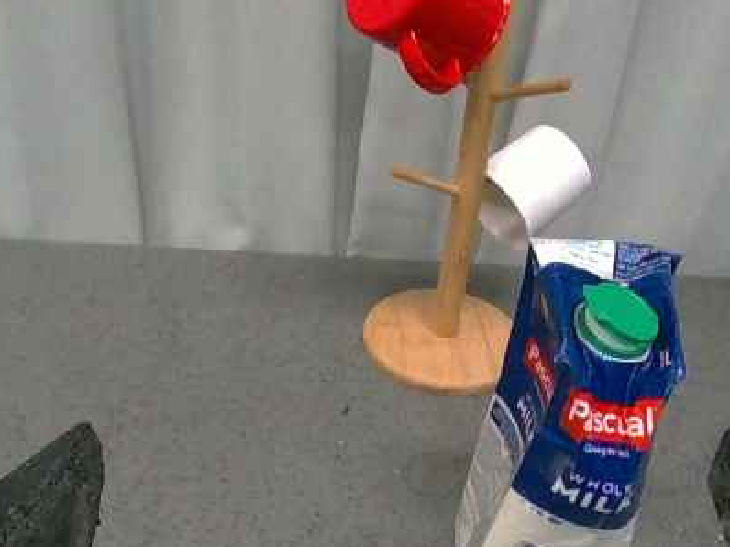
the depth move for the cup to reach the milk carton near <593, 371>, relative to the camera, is closer
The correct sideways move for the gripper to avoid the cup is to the left.
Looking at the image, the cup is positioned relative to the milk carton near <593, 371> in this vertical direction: up.
